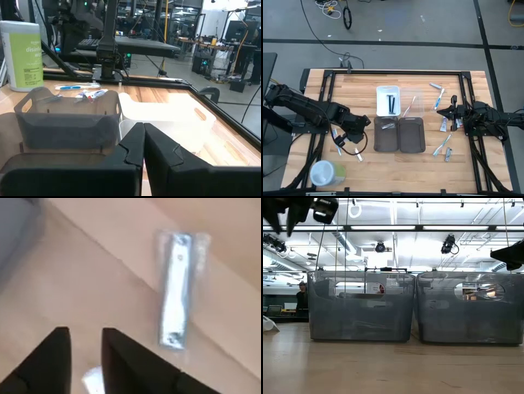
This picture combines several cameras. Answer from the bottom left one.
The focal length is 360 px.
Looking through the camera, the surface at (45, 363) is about 3 inches away.
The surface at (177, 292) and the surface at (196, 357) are 2 inches apart.
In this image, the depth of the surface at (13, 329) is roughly 10 inches.
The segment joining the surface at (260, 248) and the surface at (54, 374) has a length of 9 inches.
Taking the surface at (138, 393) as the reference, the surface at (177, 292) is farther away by 7 inches.
